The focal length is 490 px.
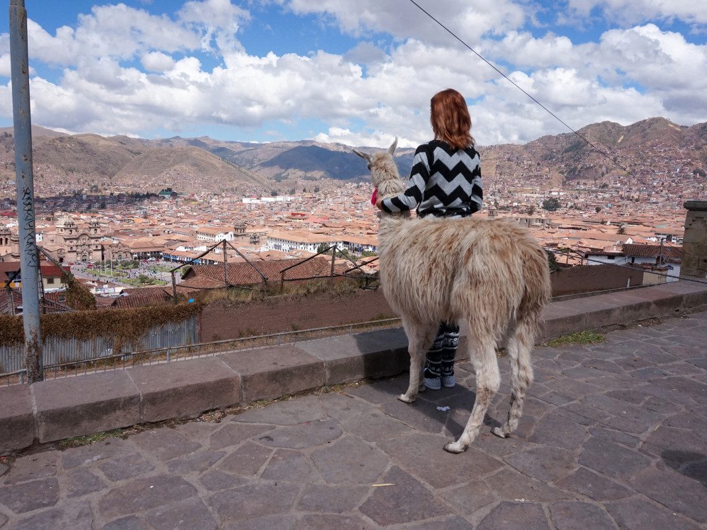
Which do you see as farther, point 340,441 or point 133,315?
point 133,315

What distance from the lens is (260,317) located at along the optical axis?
655 centimetres

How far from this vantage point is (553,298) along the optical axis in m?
5.31

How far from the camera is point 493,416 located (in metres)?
2.77

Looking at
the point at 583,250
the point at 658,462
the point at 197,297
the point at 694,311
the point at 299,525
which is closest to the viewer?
the point at 299,525

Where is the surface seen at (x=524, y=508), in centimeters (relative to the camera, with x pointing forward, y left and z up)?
(191, -66, -95)

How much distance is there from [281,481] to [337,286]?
546cm

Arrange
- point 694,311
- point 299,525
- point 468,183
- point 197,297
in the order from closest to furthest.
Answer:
point 299,525, point 468,183, point 694,311, point 197,297

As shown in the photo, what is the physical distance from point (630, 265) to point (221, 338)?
22.7ft

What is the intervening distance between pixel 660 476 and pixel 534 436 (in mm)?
559

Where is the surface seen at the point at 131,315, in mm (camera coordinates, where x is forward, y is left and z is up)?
(6362, 2896, -661)

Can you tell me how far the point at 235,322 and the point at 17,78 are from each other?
14.5 feet

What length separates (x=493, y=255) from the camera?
2179mm

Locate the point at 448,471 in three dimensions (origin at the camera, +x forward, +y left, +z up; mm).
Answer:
(2161, -417, -908)

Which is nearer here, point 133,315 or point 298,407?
point 298,407

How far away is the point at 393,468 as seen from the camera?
7.12ft

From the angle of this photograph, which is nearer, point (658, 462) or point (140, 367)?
point (658, 462)

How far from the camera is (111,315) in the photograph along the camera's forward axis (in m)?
6.25

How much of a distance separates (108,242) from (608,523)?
76.1 metres

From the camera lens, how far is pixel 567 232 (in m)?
66.7

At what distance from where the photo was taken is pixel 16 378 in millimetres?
3424

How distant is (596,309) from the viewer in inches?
193

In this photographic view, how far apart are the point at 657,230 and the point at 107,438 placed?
3201 inches
